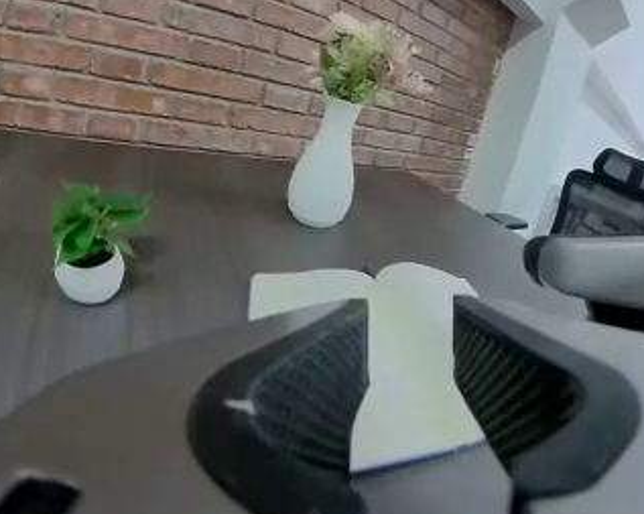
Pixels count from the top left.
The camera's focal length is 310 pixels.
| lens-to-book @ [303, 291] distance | 35.6 cm |
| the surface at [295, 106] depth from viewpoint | 68.5 cm |
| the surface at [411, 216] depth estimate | 62.3 cm |
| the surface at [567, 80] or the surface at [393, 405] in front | the surface at [393, 405] |
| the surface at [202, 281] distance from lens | 34.8 cm |
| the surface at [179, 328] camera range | 29.1 cm |
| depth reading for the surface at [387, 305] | 35.0 cm |
